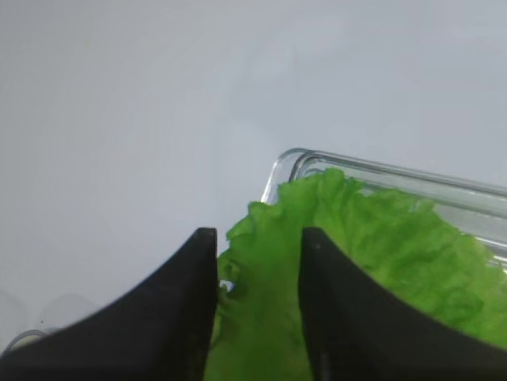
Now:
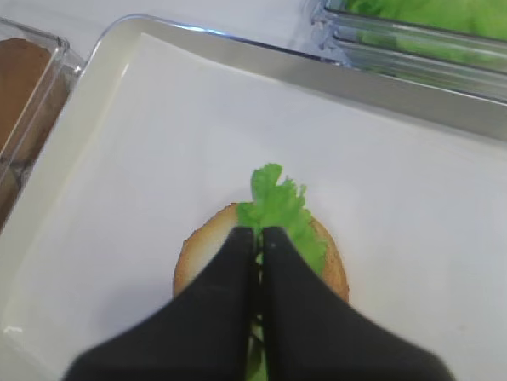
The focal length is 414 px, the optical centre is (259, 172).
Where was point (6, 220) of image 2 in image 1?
out of view
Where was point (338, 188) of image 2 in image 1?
out of view
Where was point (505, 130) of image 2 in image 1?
out of view
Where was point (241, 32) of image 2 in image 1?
hidden
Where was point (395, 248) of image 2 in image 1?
out of view
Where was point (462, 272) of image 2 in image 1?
out of view
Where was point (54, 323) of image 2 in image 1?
out of view
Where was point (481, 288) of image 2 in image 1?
out of view
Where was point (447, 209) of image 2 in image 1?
out of view
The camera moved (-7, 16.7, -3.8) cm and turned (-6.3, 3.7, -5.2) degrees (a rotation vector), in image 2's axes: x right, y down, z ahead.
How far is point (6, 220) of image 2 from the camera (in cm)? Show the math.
Same point in image 1: out of view, so can't triangulate
Depth ≈ 28.7 cm
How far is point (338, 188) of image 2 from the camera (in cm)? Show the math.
Same point in image 1: out of view, so can't triangulate
Depth ≈ 23.7 cm
